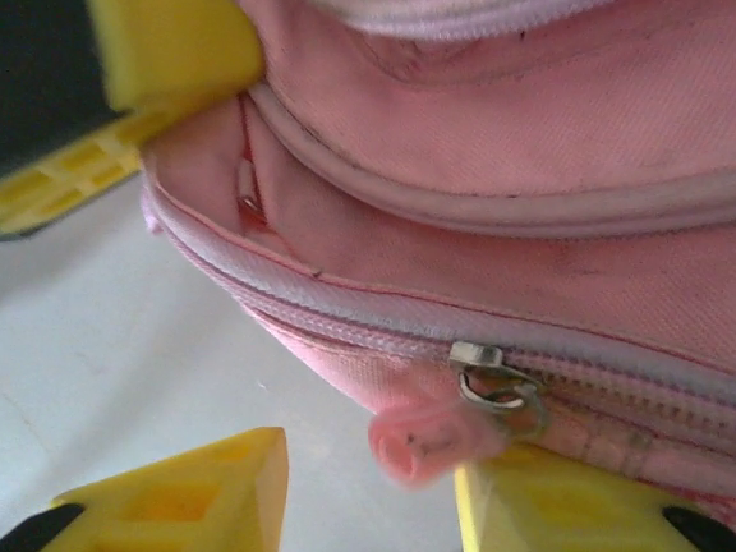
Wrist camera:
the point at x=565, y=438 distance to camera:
3.1 in
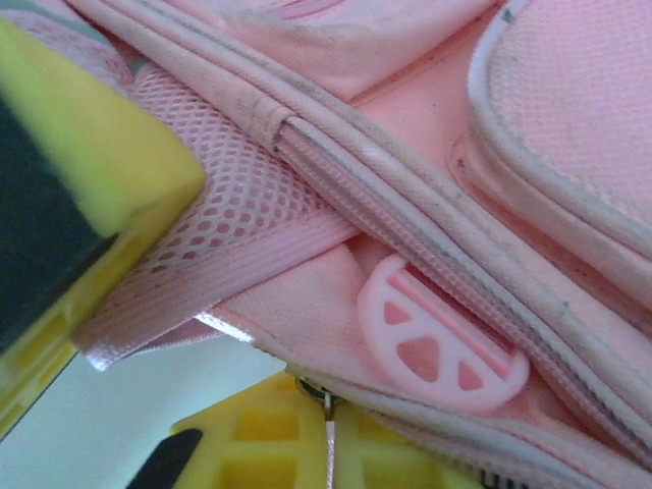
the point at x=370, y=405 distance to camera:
2.4 in
